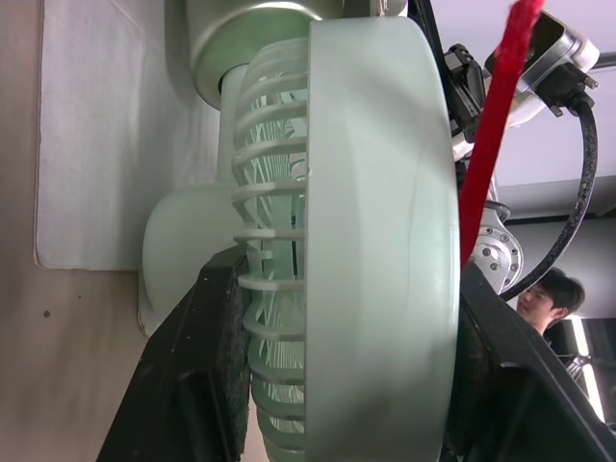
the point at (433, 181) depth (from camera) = 6 centimetres
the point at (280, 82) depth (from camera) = 7 centimetres
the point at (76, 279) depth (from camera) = 9 centimetres
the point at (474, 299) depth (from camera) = 7 centimetres
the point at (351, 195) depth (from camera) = 6 centimetres
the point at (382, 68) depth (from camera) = 7 centimetres
